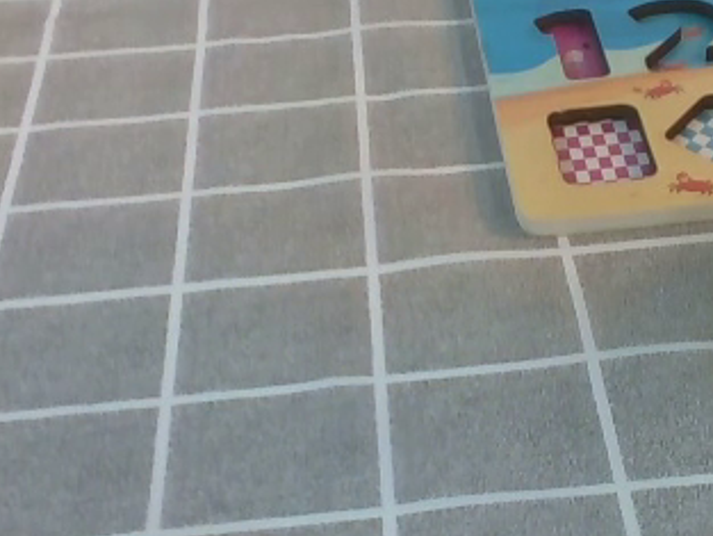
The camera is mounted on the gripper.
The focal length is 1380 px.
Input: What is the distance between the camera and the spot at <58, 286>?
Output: The camera is 38.5 cm from the spot at <58, 286>.
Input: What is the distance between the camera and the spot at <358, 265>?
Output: The camera is 37.5 cm from the spot at <358, 265>.
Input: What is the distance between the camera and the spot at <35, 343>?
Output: The camera is 36.7 cm from the spot at <35, 343>.
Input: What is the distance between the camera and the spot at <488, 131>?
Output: The camera is 42.1 cm from the spot at <488, 131>.
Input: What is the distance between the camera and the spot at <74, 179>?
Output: The camera is 42.5 cm from the spot at <74, 179>.
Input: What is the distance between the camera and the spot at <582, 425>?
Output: The camera is 31.7 cm from the spot at <582, 425>.
